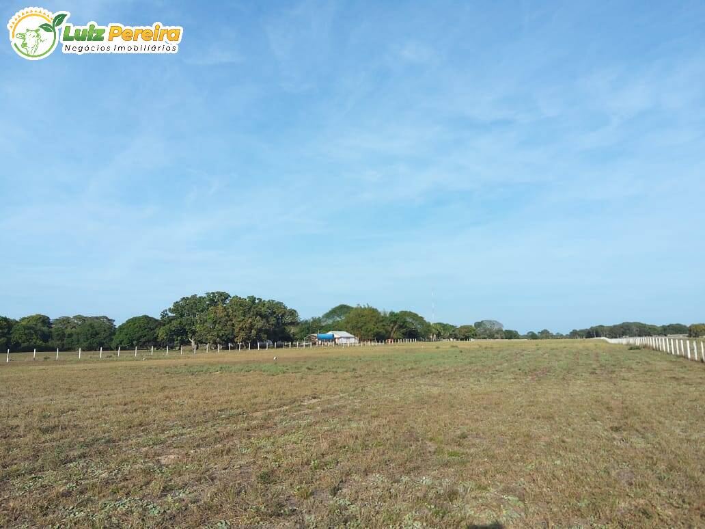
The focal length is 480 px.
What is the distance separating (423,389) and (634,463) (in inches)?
444

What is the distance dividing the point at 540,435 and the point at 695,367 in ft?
74.6

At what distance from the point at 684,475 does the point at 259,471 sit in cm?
635

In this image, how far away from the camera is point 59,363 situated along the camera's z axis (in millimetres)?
47562

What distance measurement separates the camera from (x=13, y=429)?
37.2 feet

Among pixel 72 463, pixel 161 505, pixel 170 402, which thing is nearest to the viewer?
pixel 161 505

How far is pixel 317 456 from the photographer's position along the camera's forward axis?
852 cm

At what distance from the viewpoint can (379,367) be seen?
32625mm

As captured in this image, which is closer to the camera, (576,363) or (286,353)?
(576,363)

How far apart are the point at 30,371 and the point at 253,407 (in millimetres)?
28953

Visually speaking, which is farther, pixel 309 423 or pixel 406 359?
pixel 406 359

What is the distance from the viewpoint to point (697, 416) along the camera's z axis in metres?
11.7

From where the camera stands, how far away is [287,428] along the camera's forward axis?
11.2 metres

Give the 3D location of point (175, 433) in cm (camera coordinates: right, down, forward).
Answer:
(-395, 377, 1077)

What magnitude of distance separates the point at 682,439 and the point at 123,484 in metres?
9.92

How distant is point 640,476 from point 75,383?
79.8ft

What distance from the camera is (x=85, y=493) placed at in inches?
262

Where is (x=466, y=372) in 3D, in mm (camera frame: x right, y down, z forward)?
(6504, 6116, 27453)

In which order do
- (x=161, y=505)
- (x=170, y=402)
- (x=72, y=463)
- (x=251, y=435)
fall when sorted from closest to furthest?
(x=161, y=505)
(x=72, y=463)
(x=251, y=435)
(x=170, y=402)

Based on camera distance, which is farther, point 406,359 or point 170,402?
point 406,359

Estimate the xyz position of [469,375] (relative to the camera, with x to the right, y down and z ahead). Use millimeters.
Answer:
(6102, 5782, 25156)

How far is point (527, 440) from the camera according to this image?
31.3 feet

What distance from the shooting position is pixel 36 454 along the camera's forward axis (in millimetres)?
8867
